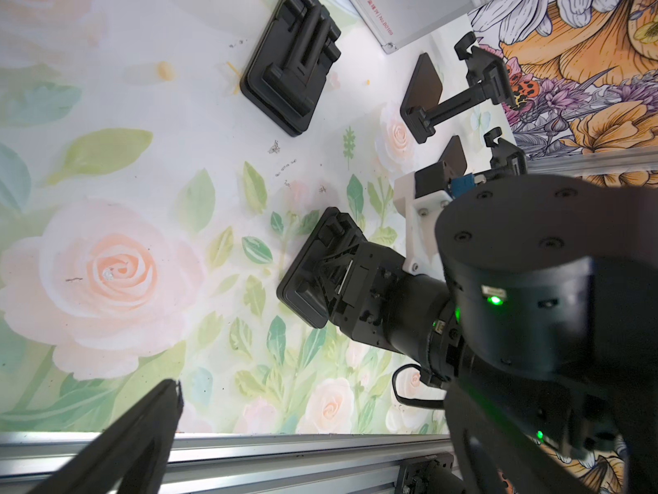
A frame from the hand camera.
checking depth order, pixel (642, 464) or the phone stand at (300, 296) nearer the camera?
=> pixel (642, 464)
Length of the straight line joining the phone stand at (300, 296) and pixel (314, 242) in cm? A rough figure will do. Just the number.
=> 5
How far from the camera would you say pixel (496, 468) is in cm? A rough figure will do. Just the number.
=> 8
